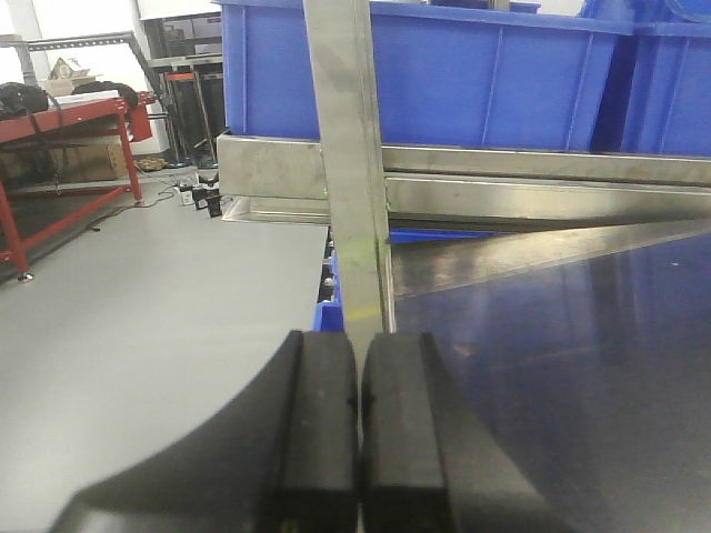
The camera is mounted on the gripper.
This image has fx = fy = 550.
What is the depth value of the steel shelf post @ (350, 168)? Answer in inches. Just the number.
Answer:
23.0
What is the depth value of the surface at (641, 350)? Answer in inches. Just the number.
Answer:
14.7
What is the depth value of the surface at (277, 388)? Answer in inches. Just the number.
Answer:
3.6
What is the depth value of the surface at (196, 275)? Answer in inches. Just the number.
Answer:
95.6
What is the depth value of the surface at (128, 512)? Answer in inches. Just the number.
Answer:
2.2
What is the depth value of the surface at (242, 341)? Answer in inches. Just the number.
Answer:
73.0
